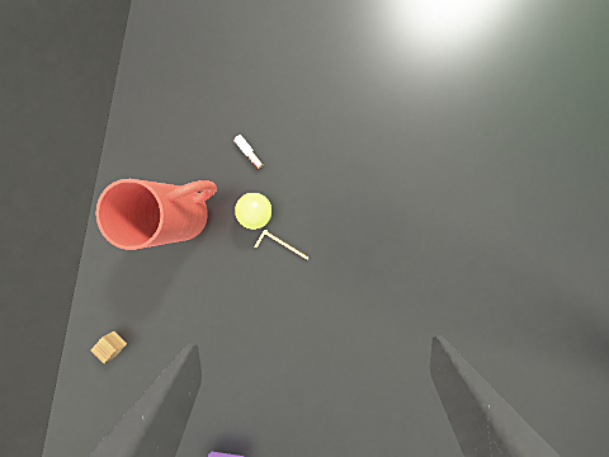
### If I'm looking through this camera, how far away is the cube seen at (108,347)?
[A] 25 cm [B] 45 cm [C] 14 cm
[B] 45 cm

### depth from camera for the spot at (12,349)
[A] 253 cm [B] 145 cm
[B] 145 cm

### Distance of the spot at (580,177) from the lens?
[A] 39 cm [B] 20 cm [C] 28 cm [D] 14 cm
[A] 39 cm

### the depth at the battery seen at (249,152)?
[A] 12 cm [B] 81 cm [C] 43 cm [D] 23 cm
[C] 43 cm

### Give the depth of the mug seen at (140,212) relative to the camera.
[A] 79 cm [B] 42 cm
[B] 42 cm

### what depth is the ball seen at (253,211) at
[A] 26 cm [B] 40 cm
[B] 40 cm

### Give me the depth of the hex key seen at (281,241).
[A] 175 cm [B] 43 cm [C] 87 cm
[B] 43 cm

